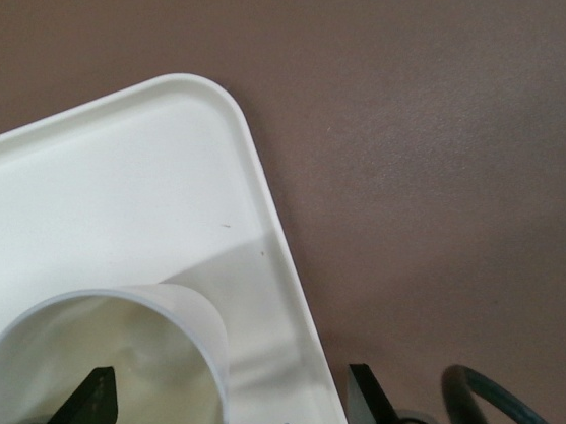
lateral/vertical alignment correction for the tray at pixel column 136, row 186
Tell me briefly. Approximately 4.9 centimeters to the left and 7.6 centimeters up.
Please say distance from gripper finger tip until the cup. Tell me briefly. About 4.8 centimeters straight-line.
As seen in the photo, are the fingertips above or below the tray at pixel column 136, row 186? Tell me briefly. The fingertips appear below the tray at pixel column 136, row 186 in the photo.
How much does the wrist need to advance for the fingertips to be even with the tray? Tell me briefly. 4.0 centimeters in the pointing direction.
